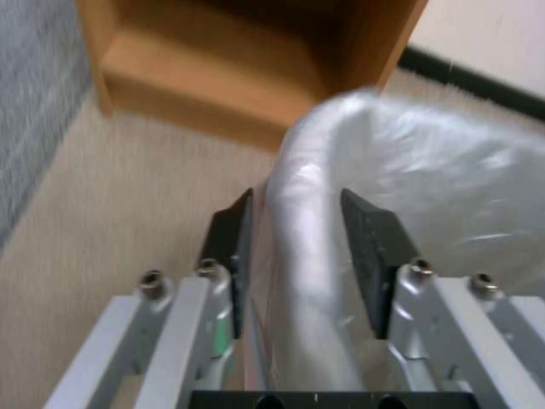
In this image, the depth of the surface at [476, 52] is roughly 0.733 m.
The Euclidean distance from the surface at [476, 52] to the surface at [114, 260] measures 0.908 m.
The camera's distance to the surface at [162, 156] comes out to 0.417 m.
Between the surface at [20, 244] and the surface at [470, 107], the one more in the foreground is the surface at [20, 244].
The distance from the camera to the surface at [438, 94] is 0.746 m.
The surface at [26, 332] is at a depth of 0.279 m.
Between the surface at [20, 244] and the surface at [470, 107], the distance is 0.989 m.
